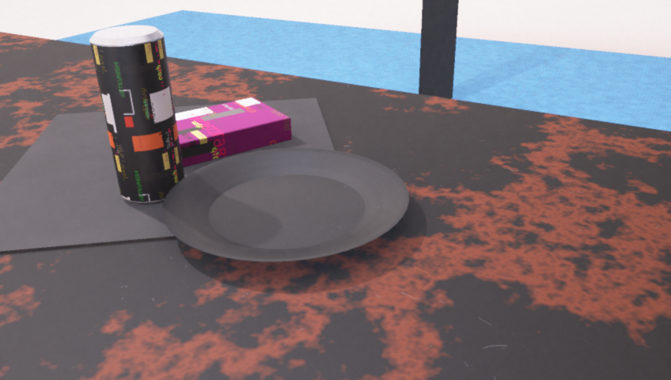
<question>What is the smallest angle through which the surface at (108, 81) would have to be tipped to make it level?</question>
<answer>90°</answer>
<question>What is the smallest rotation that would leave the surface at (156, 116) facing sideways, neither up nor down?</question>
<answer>0°</answer>
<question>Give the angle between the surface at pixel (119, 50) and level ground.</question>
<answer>89°</answer>
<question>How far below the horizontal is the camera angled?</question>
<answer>26°</answer>
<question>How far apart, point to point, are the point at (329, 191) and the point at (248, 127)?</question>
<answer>5.1 inches</answer>
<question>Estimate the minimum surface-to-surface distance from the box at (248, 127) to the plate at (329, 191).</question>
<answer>1.4 inches</answer>
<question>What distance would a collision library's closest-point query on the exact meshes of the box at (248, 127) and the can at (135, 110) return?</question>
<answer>0.7 inches</answer>
